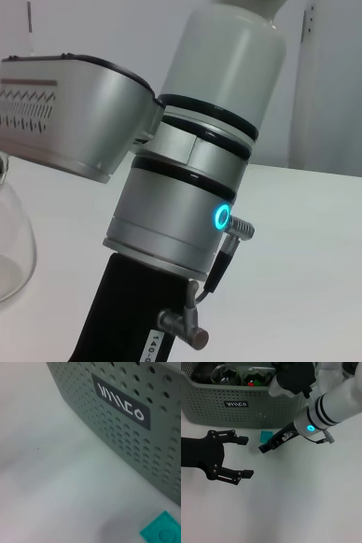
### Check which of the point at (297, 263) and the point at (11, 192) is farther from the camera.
point at (297, 263)

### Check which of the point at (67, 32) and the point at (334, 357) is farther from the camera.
point at (67, 32)

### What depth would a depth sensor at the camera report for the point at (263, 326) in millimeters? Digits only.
478

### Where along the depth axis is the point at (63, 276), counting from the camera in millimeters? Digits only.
532

